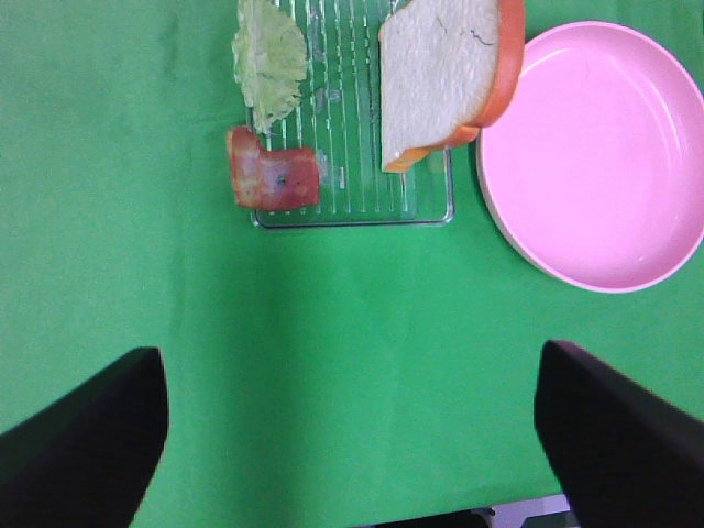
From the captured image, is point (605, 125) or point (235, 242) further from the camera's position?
point (605, 125)

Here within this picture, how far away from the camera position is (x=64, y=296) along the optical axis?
0.345 metres

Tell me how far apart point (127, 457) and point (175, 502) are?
0.959 feet

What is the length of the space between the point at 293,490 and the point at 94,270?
0.197 metres

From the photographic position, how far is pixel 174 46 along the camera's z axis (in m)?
0.374

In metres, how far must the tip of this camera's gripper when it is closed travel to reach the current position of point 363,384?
0.278

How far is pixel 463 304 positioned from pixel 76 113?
300 mm

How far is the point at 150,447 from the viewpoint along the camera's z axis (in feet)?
0.362

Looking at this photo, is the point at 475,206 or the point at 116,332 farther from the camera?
the point at 475,206

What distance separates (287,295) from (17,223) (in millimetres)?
175

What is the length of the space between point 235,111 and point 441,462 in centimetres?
29.3

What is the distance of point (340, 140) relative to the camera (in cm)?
39.6

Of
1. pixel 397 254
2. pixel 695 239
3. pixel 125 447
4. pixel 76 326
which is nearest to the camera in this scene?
pixel 125 447

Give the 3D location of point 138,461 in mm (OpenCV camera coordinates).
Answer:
(-41, 43, 105)

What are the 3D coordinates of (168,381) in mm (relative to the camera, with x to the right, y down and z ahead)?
(-118, 92, 356)

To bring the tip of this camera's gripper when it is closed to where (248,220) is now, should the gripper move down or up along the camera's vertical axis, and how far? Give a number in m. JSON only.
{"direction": "up", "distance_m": 0.045}

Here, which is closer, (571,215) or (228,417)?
(228,417)

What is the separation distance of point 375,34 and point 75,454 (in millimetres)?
382

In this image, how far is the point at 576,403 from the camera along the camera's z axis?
0.103 m

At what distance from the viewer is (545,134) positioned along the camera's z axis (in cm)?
43.6

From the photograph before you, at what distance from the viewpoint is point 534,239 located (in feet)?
1.383

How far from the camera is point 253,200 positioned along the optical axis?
0.997ft

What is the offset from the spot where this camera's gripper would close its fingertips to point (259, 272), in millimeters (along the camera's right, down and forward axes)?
(-63, -9, 256)

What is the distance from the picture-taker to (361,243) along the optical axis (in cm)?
39.6

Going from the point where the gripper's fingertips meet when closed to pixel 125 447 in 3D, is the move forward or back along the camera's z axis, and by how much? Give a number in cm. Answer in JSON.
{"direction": "back", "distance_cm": 2.1}

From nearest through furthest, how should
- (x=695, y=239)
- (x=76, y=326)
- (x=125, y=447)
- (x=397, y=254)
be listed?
(x=125, y=447) → (x=76, y=326) → (x=397, y=254) → (x=695, y=239)

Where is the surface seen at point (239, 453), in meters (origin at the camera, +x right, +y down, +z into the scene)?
(-0.074, 0.143, 0.365)
